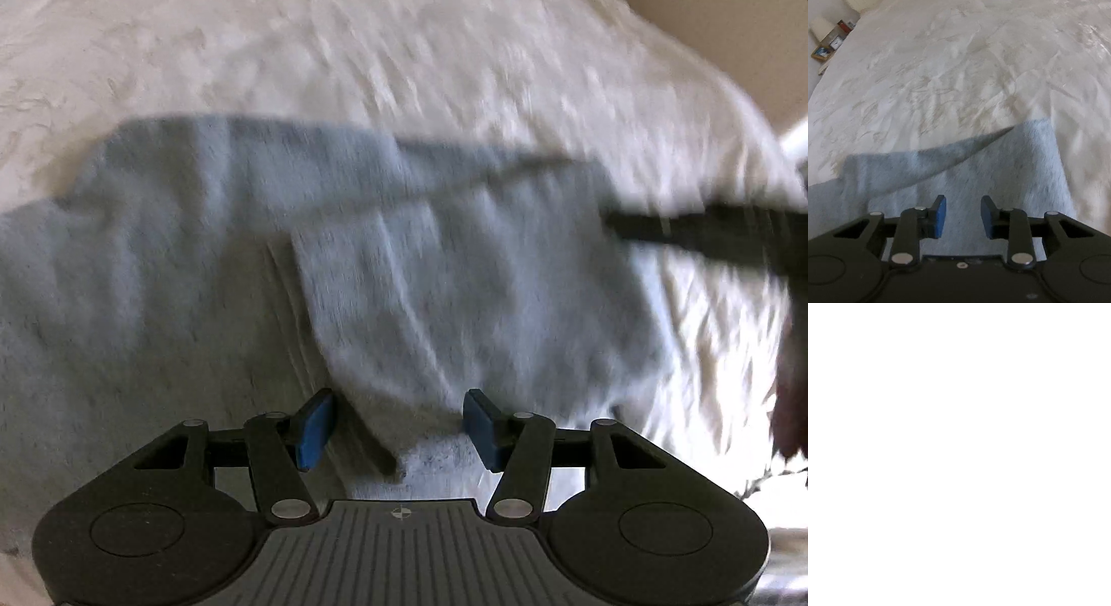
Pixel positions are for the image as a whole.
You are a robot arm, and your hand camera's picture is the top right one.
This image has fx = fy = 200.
How much extra depth does the point at column 827, row 210 have over the point at column 1007, row 160? Answer: Close to 14.4 cm.
please estimate depth for the bedspread at column 984, row 66 Answer: I'd say 33.0 cm.
Is the point at column 965, row 207 less than 10 cm from the camera? (Y/N) Answer: N.
Seen from the camera, which is farther off, the point at column 1014, row 37 or the point at column 1054, row 117? Answer: The point at column 1014, row 37 is further.
What's the camera depth reading for the point at column 1016, row 44? Answer: Roughly 31.7 cm.
